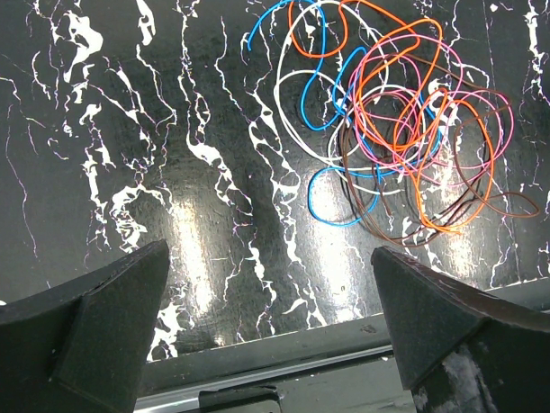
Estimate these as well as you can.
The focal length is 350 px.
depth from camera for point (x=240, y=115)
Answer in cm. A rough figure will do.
Around 31 centimeters
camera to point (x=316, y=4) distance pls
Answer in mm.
Around 304 millimeters
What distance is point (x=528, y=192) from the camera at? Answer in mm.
Around 324 millimeters
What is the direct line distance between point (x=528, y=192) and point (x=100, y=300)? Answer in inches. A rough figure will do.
Around 15 inches
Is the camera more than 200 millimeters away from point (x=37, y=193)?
Yes
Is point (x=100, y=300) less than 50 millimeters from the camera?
No
